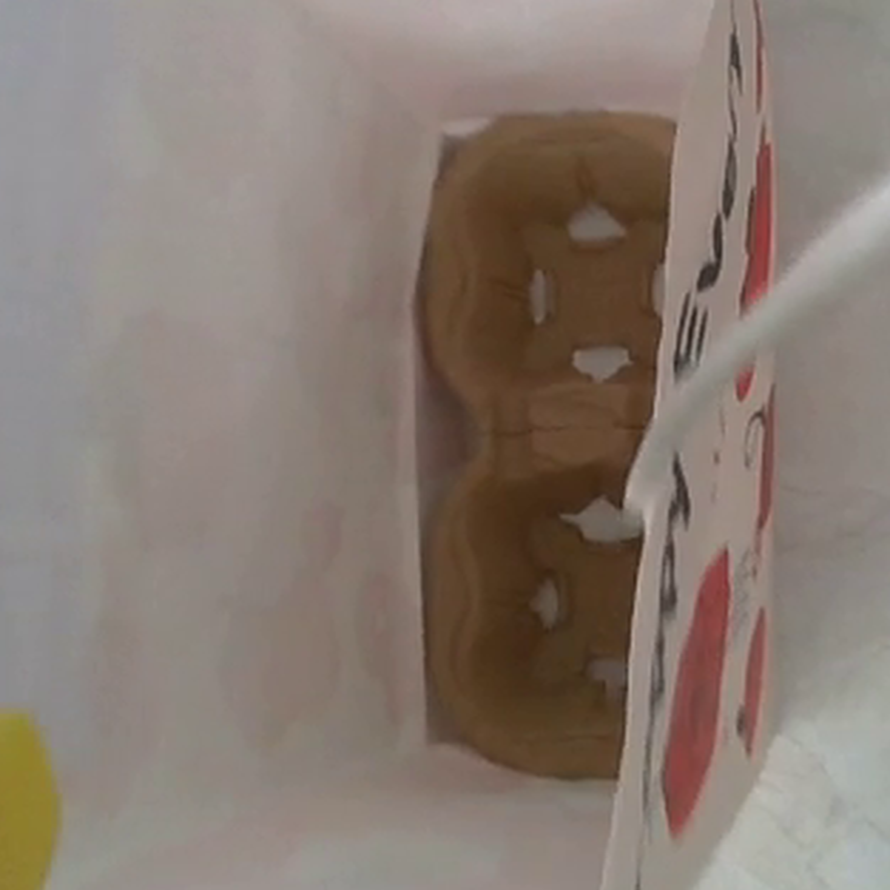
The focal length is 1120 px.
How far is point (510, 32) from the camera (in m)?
0.327
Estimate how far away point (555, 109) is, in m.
0.394
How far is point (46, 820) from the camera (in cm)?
9.0
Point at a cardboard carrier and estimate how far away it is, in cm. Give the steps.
Location: (527, 425)
Edges: (500, 764), (555, 115)
Size in pixels = sqrt((555 - 500)^2 + (764 - 115)^2) = 651 px
Real size ≈ 21.9 cm
Distance from the camera = focal length * real size / size in pixels = 1120 * 21.9 / 651 = 37.7 cm
